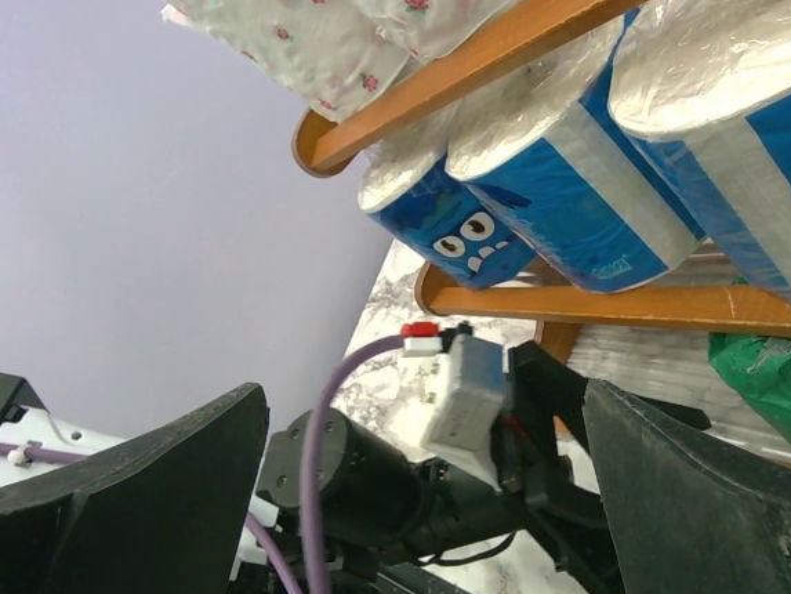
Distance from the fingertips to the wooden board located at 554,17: 12.9 cm.
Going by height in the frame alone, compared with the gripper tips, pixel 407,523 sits lower.
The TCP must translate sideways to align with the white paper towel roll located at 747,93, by 8.5 cm right.
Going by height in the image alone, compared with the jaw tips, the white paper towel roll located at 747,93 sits higher.
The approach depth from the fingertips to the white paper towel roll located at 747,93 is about 5.3 cm.
